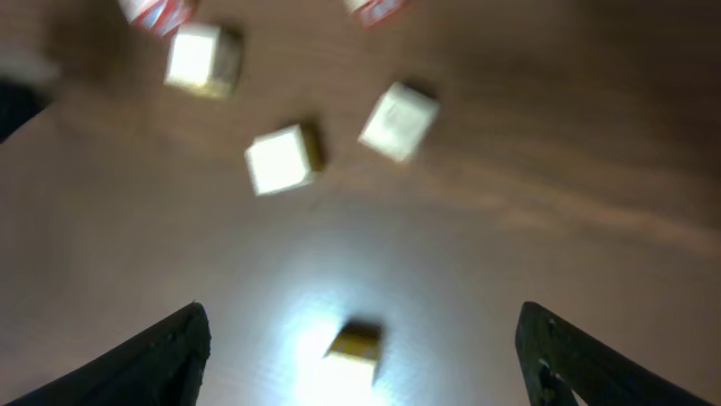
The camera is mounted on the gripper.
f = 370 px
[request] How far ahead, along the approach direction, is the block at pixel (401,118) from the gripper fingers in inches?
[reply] 5.3
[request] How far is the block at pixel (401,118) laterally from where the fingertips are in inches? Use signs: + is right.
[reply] 1.0
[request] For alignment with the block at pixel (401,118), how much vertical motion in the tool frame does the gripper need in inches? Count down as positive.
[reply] -1.1
